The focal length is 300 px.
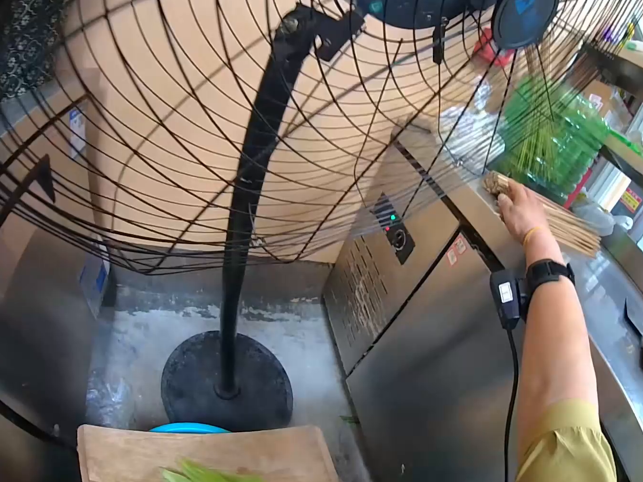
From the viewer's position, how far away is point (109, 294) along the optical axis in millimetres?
821

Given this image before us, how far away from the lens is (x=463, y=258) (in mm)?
789

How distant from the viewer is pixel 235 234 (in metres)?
0.39

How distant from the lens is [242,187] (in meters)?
0.34

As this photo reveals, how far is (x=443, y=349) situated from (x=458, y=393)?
14.0cm

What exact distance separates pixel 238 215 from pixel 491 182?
0.42m

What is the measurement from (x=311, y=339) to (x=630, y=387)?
99.2 cm

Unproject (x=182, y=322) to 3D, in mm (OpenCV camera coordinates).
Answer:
(-484, 263, 899)

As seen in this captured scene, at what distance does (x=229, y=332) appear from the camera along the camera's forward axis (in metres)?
0.54

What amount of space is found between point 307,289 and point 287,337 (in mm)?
197

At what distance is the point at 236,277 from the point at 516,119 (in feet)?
2.21

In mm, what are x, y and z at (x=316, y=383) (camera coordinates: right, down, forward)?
(-32, 486, 929)

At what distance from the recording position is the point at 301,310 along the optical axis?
110.2cm

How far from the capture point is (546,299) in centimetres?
22.4

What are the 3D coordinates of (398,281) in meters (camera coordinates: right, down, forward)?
(0.173, 0.093, 0.648)

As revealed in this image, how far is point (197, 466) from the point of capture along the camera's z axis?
13.69 inches

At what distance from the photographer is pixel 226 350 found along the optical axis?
571 mm

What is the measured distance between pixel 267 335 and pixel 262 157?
2.641 ft
